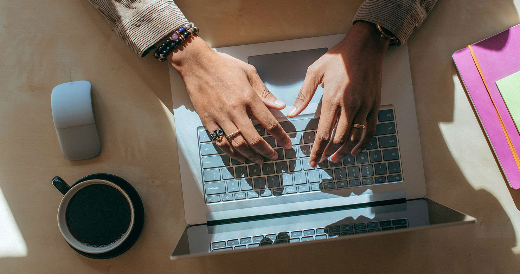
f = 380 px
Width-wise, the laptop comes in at 32.6 cm.
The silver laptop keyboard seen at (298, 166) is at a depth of 51.8 cm.
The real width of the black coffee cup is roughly 11.4 cm.
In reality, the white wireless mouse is 5.4 cm wide.
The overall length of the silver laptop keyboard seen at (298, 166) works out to 26.8 cm.
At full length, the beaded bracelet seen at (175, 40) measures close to 7.0 cm.
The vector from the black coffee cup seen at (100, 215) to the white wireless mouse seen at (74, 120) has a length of 13.2 cm.
